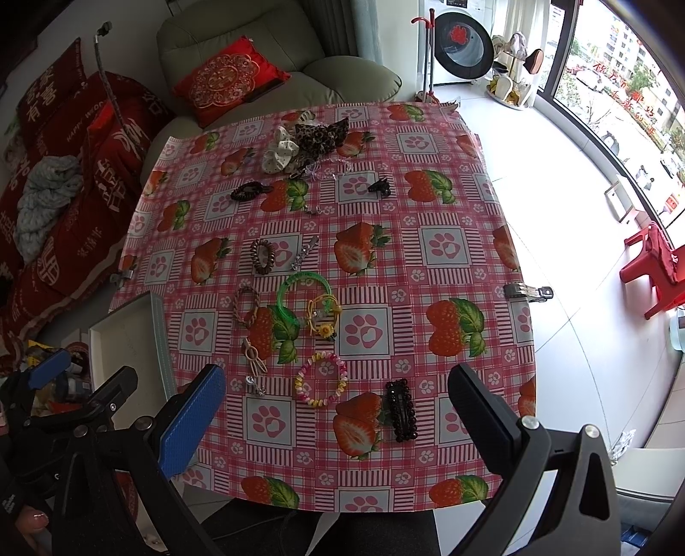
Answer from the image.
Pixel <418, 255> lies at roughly 36.7 centimeters from the camera.
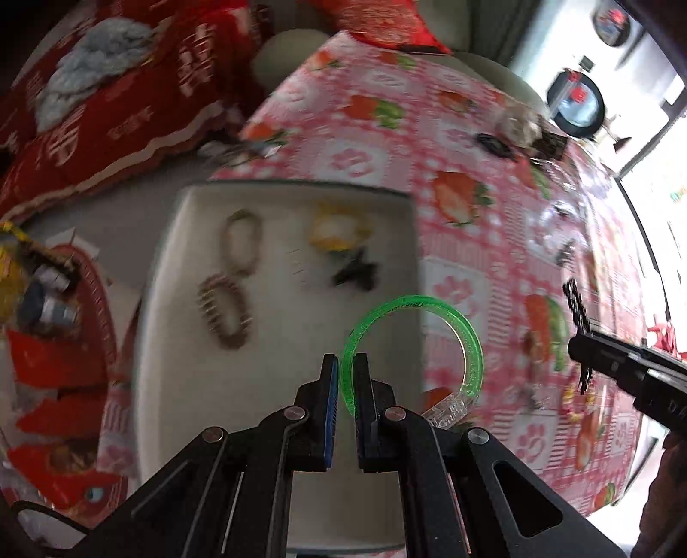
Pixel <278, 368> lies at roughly 18.8 centimeters from the camera.
